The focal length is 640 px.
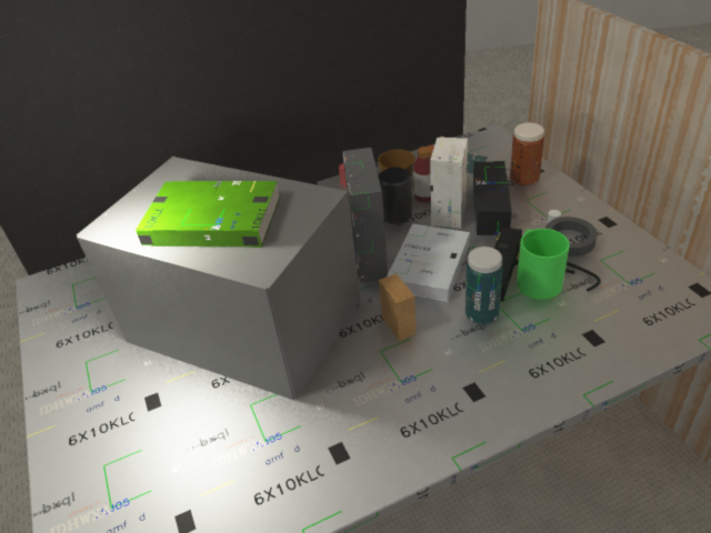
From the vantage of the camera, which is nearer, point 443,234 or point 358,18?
point 443,234

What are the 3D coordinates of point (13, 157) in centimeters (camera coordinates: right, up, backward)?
(-76.9, 24.6, -143.7)

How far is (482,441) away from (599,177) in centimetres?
89.0

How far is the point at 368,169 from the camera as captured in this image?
4.036ft

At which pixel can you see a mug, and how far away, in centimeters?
(542,270), 118.2 centimeters

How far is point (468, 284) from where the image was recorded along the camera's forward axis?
45.23 inches

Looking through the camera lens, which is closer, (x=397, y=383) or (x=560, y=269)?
(x=397, y=383)

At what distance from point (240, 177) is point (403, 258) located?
0.369 m

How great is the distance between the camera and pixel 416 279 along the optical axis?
1.255 metres

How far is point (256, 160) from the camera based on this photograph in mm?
1703

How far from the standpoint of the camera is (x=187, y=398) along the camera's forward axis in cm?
112.2

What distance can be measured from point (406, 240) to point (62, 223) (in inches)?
33.93

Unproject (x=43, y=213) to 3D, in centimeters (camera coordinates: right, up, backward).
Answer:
(-75.3, 12.7, -154.1)

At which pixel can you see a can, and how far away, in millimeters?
(396, 194), 1392 millimeters

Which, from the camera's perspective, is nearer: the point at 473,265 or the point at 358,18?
the point at 473,265

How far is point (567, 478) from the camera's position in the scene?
5.286 feet

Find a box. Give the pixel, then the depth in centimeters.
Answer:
(491, 198), 138.2 centimeters

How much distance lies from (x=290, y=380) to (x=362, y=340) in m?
0.180

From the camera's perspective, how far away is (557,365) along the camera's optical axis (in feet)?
3.620

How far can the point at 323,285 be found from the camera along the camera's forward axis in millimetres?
1100
